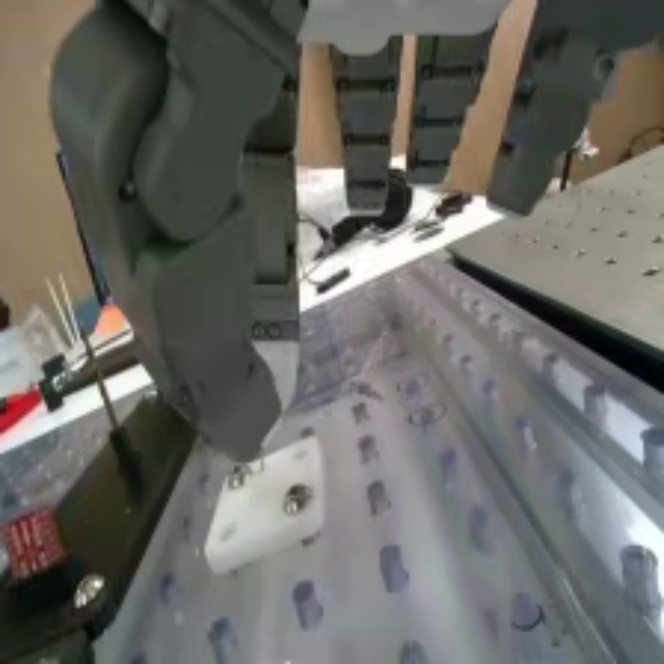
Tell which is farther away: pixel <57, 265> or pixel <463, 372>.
pixel <57, 265>
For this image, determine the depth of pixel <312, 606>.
Around 10.8 centimeters.
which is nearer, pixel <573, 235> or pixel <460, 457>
Pixel <460, 457>, it seems.
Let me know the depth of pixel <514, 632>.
I'd estimate 8.4 centimeters.
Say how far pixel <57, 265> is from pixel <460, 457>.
The distance is about 324.1 centimeters.
